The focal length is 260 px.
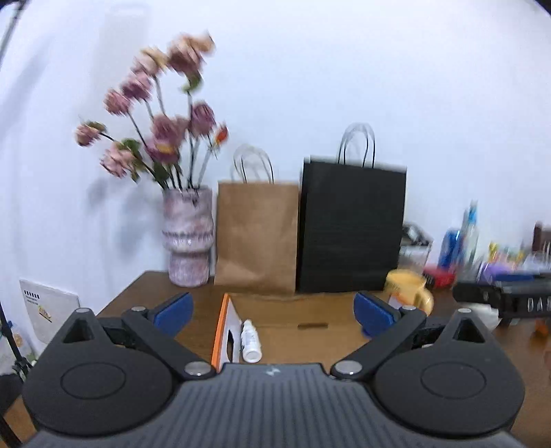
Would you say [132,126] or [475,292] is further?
[132,126]

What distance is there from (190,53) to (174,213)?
35.6cm

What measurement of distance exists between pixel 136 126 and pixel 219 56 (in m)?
0.31

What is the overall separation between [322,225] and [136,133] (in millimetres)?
581

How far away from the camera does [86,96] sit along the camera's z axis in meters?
0.60

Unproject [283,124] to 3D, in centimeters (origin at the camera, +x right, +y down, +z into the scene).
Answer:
(2.5, -28.2, 64.9)

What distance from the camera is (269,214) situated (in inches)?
24.91

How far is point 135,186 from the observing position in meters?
0.67

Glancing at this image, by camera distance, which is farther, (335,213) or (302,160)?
(302,160)

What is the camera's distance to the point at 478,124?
0.65m

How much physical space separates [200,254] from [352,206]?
38.5 cm

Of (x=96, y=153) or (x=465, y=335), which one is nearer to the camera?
(x=465, y=335)

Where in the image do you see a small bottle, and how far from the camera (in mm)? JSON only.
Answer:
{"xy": [250, 342], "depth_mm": 375}

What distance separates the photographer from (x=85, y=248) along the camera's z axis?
27.64 inches

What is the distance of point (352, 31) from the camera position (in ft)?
1.93

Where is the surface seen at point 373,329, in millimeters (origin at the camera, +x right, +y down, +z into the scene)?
(49, 49, 114)

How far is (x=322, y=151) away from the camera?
66.7 cm

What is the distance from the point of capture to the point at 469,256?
2.215 ft
